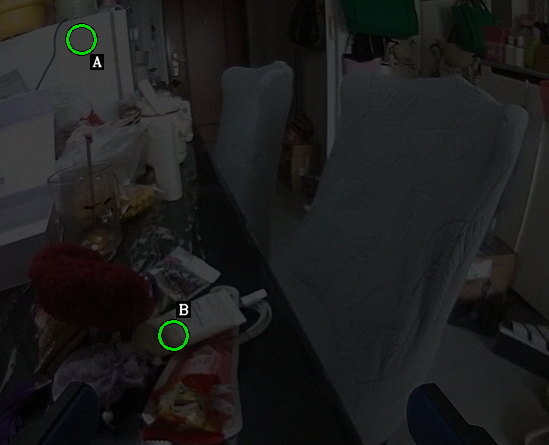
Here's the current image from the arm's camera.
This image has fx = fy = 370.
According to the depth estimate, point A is 1.061 m from the camera.
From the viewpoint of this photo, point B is 0.271 m away.
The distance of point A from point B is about 1.228 m.
